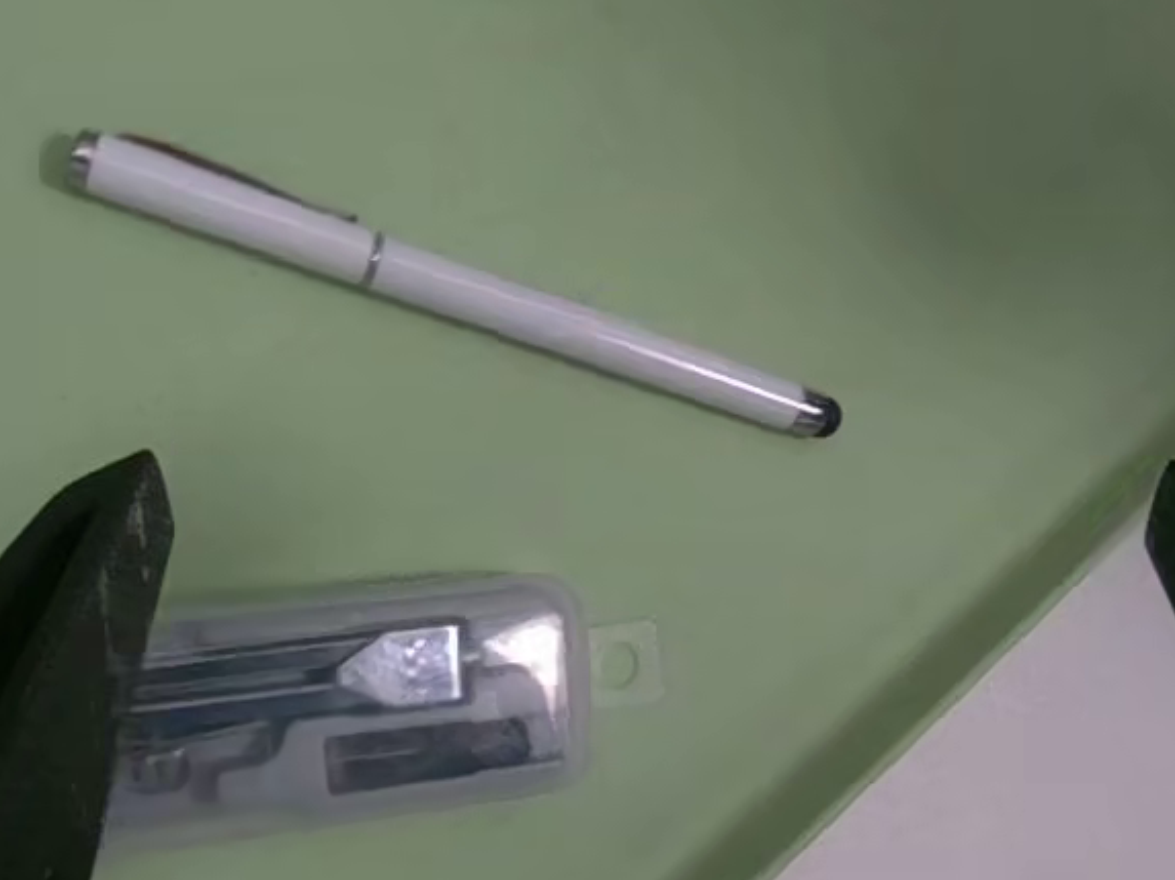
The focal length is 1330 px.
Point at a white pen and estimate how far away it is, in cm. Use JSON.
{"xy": [441, 282], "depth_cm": 21.4}
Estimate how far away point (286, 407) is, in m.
0.212
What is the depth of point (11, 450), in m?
0.196
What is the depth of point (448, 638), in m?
0.208
